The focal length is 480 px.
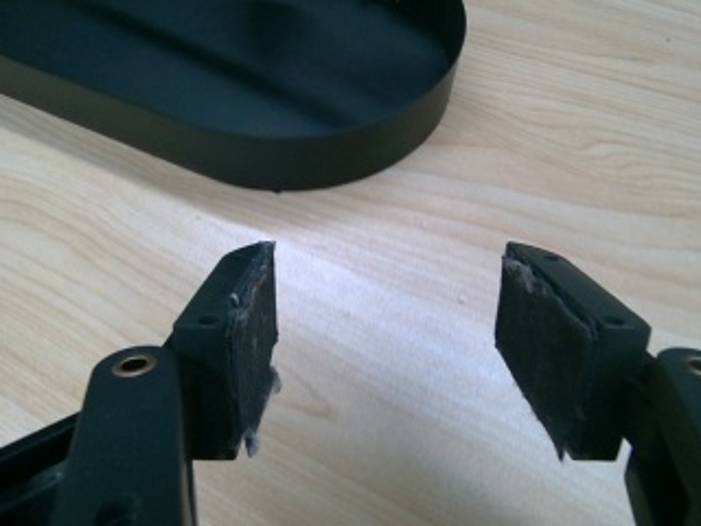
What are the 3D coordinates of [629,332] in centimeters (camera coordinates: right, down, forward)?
(4.2, 1.0, 7.1)

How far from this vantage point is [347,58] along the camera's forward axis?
235mm

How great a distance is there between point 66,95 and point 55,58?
5.7 centimetres

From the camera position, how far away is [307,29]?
0.246 metres

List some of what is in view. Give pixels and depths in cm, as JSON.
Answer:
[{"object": "tray", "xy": [325, 141], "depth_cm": 17.1}]

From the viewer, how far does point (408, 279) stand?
0.572ft

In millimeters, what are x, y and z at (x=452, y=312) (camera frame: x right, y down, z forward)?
(36, 17, 168)

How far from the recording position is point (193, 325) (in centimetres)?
7.2

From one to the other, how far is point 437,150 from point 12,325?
17.5 cm

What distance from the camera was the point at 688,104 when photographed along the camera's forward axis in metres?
0.226

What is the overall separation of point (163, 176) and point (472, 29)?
0.580ft

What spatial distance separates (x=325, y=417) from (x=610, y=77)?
8.43 inches

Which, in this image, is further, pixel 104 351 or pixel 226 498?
pixel 104 351

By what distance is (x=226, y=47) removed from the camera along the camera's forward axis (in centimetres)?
23.7

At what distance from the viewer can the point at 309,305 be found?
16.8 centimetres

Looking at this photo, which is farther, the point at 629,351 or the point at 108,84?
the point at 108,84

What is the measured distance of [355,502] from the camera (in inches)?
5.39

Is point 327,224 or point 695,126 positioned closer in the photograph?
point 327,224
